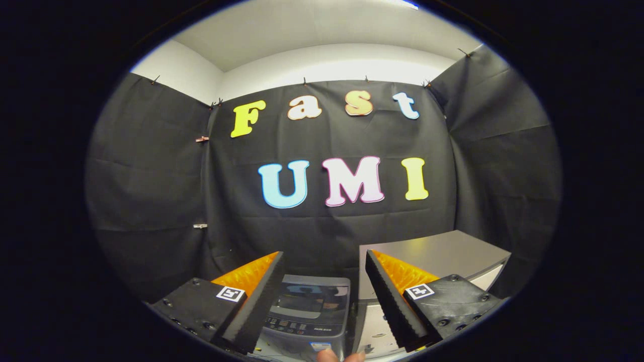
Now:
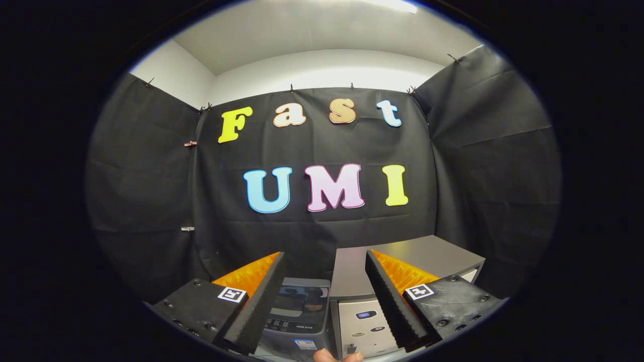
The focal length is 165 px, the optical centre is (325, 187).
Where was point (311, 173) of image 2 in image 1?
[328, 166]
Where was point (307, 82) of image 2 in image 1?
[320, 75]
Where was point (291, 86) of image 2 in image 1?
[304, 79]
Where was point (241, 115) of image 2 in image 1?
[254, 109]
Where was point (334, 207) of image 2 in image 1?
[353, 201]
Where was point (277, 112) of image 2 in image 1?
[292, 105]
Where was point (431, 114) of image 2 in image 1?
[448, 106]
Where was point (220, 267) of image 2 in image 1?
[232, 265]
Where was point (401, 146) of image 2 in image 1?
[419, 139]
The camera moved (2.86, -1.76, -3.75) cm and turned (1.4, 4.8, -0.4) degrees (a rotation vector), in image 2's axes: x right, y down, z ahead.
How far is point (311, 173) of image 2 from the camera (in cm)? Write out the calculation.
Same point in image 1: (328, 166)
Lens distortion: small
With the camera's turn undone = (328, 166) rotated by (-1.4, -4.8, 0.4) degrees = (314, 170)
Shift in x = 314 − 311 = 3 px, too small to triangulate
Depth by eye ≈ 101.7 cm
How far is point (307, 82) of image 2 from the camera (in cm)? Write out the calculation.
Same point in image 1: (320, 75)
Lens distortion: too large to triangulate
Depth by eye ≈ 113.3 cm
